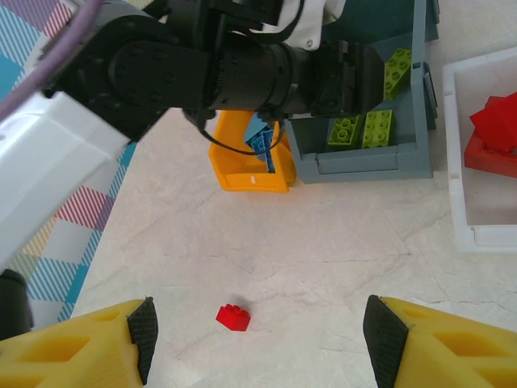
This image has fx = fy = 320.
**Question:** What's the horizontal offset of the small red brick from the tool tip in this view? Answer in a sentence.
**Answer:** The horizontal offset in the image from the tool tip to the small red brick is 2.9 cm left.

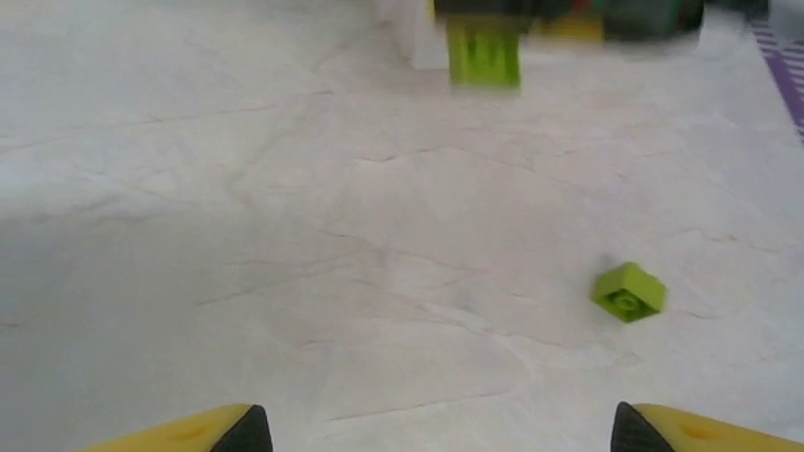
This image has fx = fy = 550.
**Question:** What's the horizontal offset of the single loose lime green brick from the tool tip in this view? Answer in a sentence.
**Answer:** The horizontal offset in the image from the tool tip to the single loose lime green brick is 11.5 cm right.

